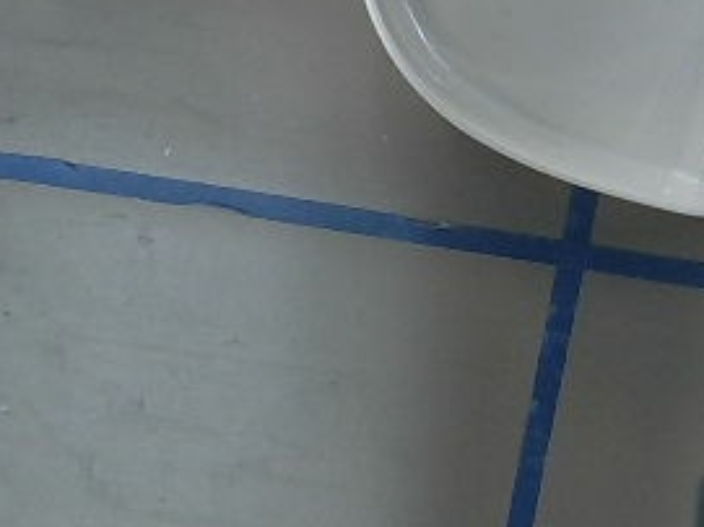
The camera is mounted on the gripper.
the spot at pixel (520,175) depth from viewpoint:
44.8 centimeters.
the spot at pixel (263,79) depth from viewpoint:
44.2 centimeters.
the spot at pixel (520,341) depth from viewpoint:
46.2 centimeters.
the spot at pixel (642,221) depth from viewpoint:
45.1 centimeters.
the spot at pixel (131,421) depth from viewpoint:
47.1 centimeters.
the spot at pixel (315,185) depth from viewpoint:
45.0 centimeters.
